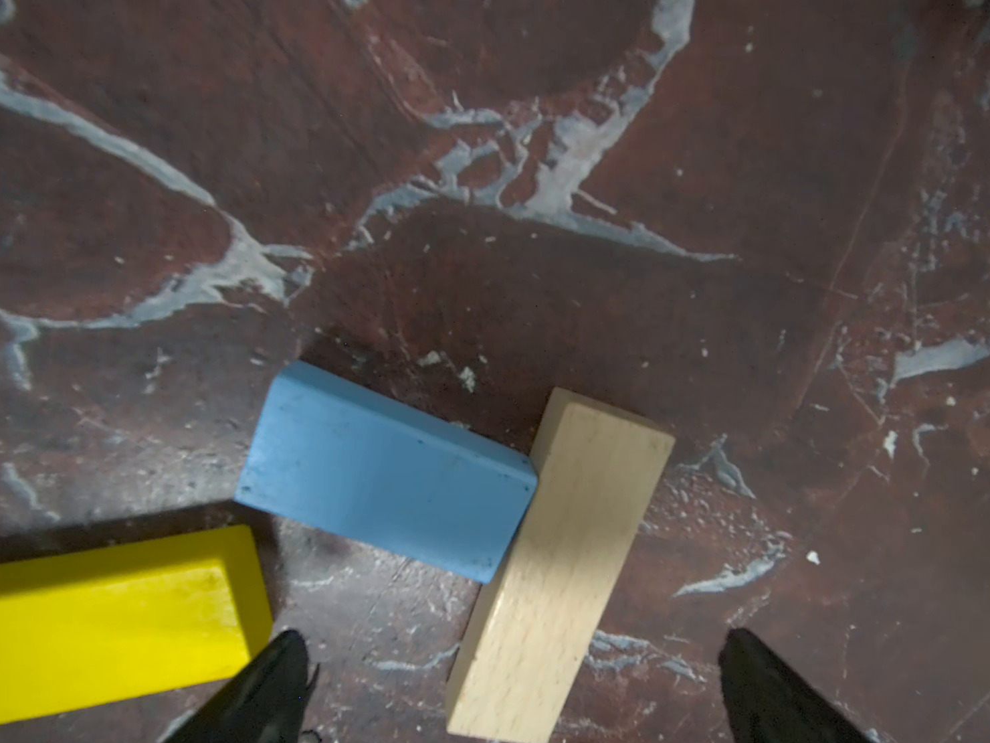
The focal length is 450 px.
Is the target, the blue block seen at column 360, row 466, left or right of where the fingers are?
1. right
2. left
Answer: 2
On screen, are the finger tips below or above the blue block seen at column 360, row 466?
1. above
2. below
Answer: 2
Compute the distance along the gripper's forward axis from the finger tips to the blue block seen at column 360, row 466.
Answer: 1.9 cm
